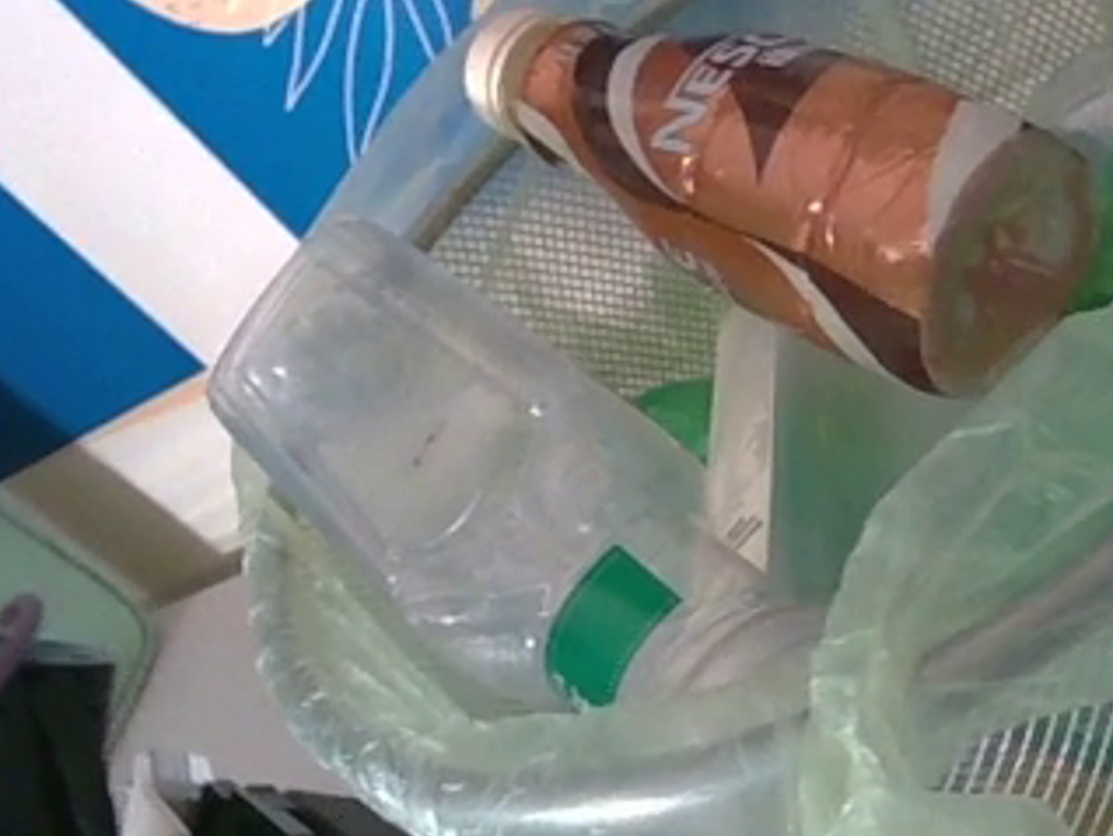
Prompt: Is the brown-labelled bottle located at <866, 204> narrow enough for a parallel gripper with a 3 cm stroke? Write 1 for yes and 0 for no.
Response: 0

Prompt: Horizontal centring check: should the brown-labelled bottle located at <866, 204> move left or right, with the camera held still?
Response: left

